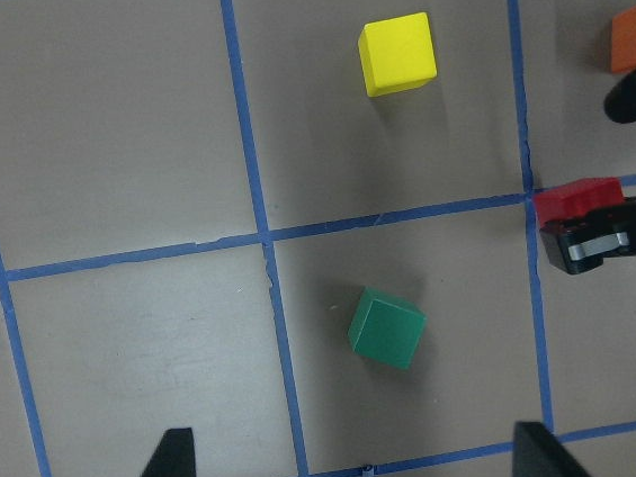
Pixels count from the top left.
Prompt: The point at x=469, y=302 is how far from the camera? Answer in centimetres. Just the number.
Response: 48.8

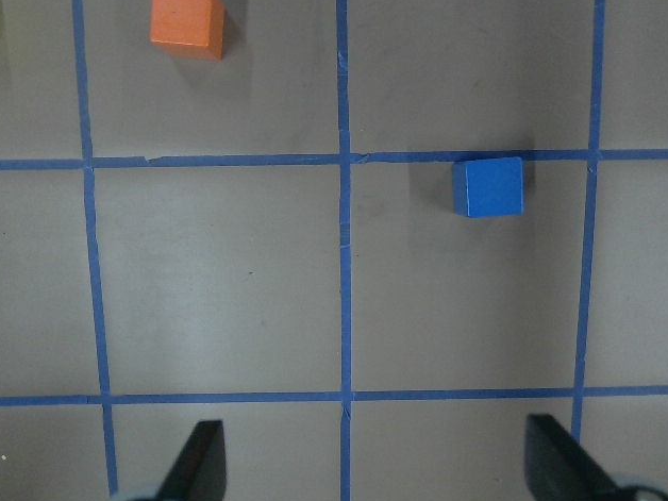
Prompt: The point at x=259, y=113 is how far from the camera? Answer in centimetres. Just the number.
Response: 46.6

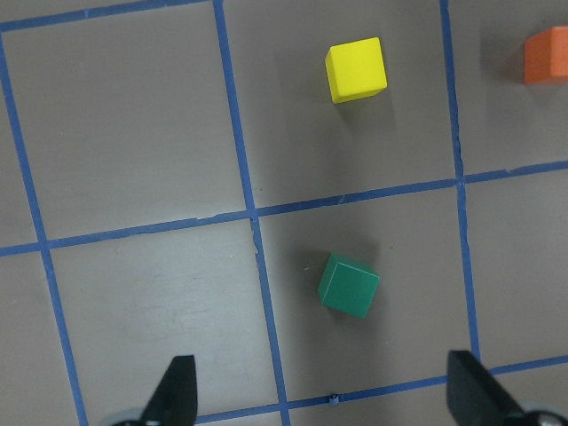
Prompt: The point at x=287, y=299 is how far from the camera? Answer in centimetres. Just the number.
Response: 48.6

